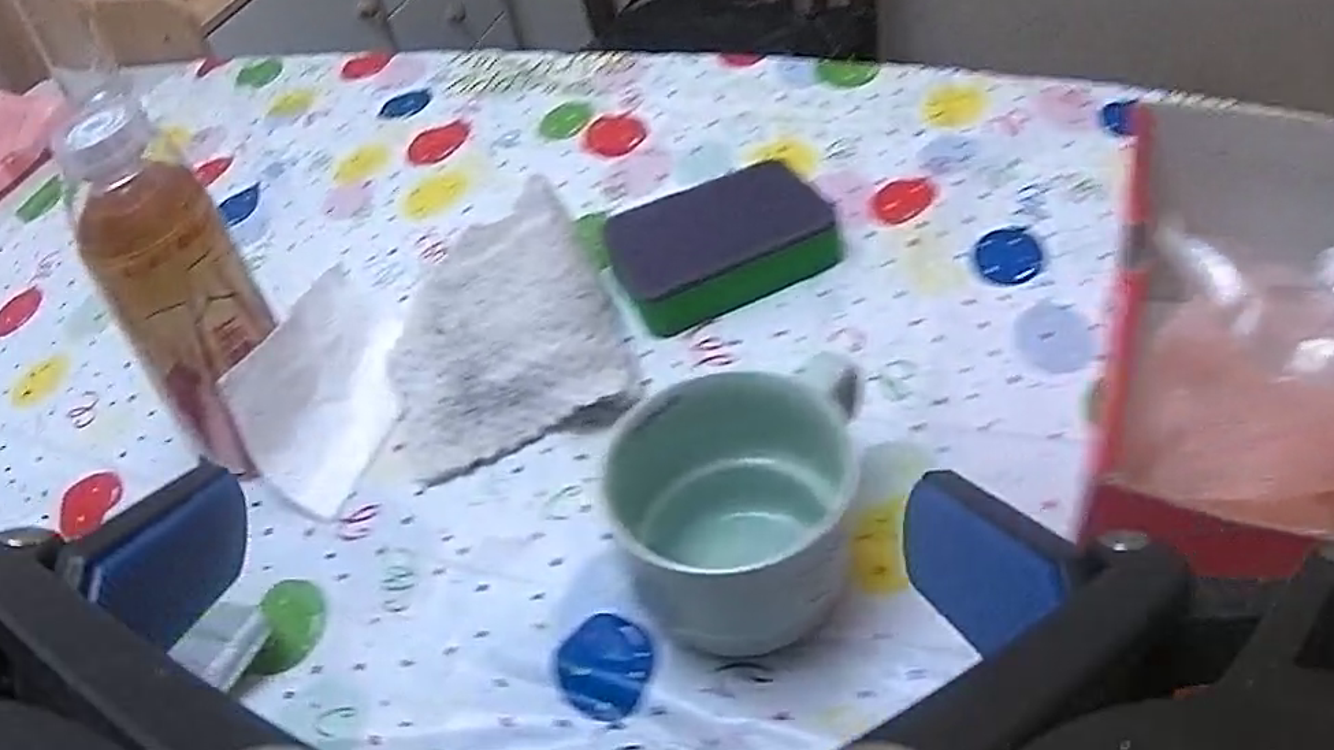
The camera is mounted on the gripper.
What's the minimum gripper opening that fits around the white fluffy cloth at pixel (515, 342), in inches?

Approximately 4.3 in

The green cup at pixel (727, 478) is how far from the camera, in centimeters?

Approximately 37.7 cm

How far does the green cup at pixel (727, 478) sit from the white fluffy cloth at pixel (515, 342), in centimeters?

Approximately 12.6 cm

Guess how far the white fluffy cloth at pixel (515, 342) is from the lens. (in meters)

Approximately 0.458 m

